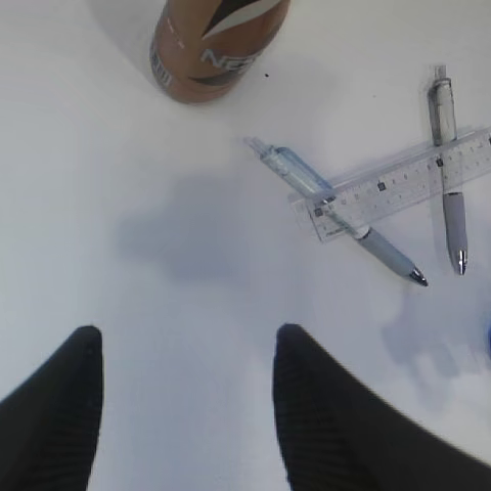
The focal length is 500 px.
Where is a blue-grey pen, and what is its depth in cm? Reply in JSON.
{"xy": [280, 161], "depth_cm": 31.7}
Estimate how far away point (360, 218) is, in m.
0.325
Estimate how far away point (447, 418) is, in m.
0.330
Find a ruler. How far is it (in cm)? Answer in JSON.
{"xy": [392, 188], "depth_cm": 33.2}
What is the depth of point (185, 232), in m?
0.304
